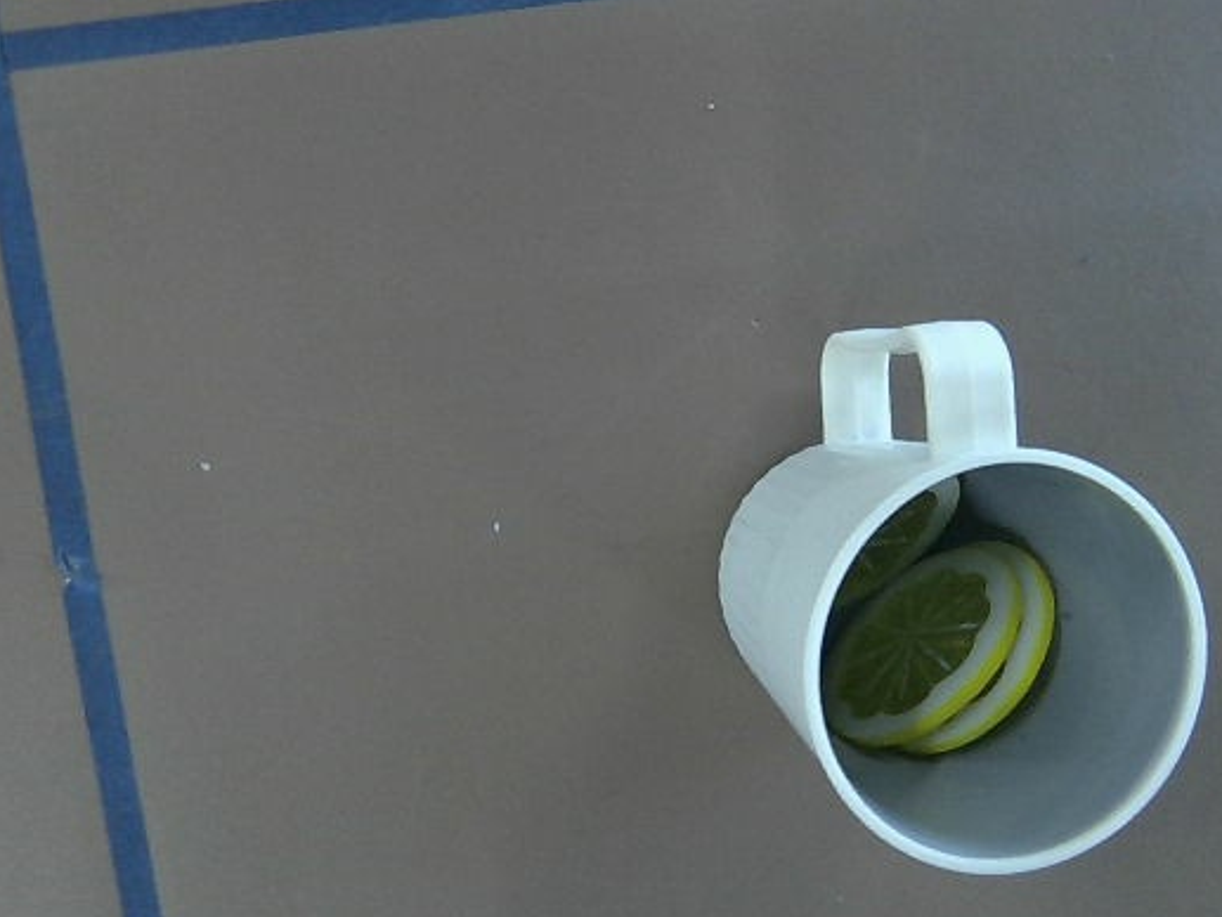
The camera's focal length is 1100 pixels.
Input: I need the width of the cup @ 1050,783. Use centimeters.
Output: The width of the cup @ 1050,783 is 11.0 centimeters.
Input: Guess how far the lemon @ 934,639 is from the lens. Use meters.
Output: The lemon @ 934,639 sits 0.271 meters from the camera.
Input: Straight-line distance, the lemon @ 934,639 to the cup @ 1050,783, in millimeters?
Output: Measured point to point, the lemon @ 934,639 and the cup @ 1050,783 are 42 millimeters apart.
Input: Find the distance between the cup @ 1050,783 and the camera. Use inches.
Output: The cup @ 1050,783 sits 9.7 inches from the camera.
